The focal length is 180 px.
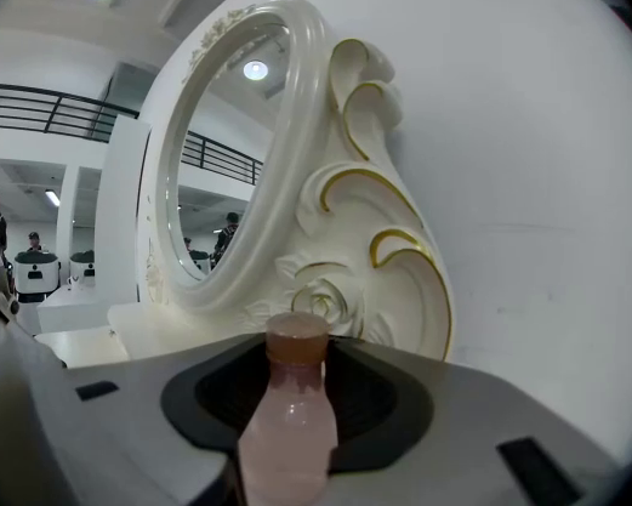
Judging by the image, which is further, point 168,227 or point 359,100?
point 168,227

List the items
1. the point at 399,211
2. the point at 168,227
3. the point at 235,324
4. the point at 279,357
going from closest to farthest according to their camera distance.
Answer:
the point at 279,357 → the point at 399,211 → the point at 235,324 → the point at 168,227

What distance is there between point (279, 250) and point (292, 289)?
3.7cm

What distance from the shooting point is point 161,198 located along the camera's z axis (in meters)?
0.372

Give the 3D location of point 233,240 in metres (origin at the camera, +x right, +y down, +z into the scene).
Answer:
(-0.087, -0.012, 0.181)

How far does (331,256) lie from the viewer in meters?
0.135

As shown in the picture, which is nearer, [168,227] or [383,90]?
[383,90]

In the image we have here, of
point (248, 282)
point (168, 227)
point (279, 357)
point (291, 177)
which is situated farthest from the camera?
point (168, 227)

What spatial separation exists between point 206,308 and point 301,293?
167 millimetres

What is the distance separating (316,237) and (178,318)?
353 millimetres

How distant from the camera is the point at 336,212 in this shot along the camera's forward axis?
13.3 cm

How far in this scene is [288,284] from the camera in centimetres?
15.8

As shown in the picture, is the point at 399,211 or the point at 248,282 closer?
the point at 399,211

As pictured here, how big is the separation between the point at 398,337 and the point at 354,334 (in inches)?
1.13

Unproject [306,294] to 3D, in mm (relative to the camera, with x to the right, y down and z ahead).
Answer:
(-7, 30, 130)

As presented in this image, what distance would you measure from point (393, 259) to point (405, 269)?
0.010m

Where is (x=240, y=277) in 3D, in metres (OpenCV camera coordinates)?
(-0.076, 0.025, 0.175)

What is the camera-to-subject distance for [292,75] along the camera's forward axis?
134 mm

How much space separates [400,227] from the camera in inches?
4.43

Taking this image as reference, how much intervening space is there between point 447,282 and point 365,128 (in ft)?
0.392

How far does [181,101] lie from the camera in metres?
0.339

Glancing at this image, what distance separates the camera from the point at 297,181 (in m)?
0.141

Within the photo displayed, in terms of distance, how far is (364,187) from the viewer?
0.120m
